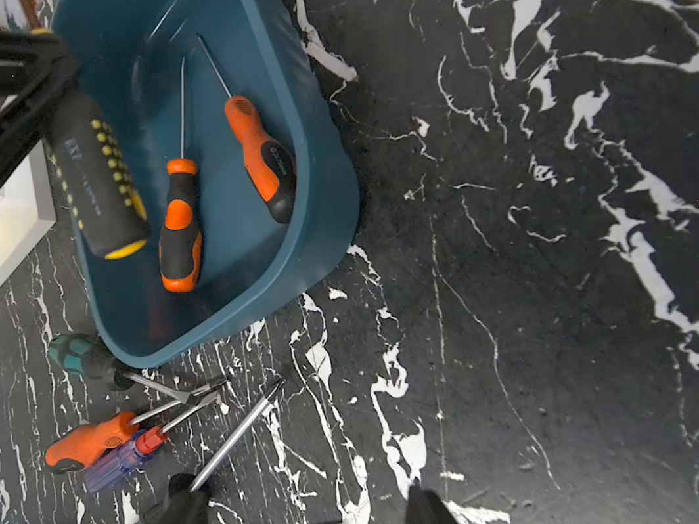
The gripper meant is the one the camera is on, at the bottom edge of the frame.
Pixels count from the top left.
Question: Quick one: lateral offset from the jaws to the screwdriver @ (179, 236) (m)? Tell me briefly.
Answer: Best guess: 0.082 metres left.

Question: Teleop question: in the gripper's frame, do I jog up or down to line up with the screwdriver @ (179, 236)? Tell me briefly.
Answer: It's down.

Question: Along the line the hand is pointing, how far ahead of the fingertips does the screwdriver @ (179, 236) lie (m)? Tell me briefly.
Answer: The screwdriver @ (179, 236) is 0.191 metres ahead.

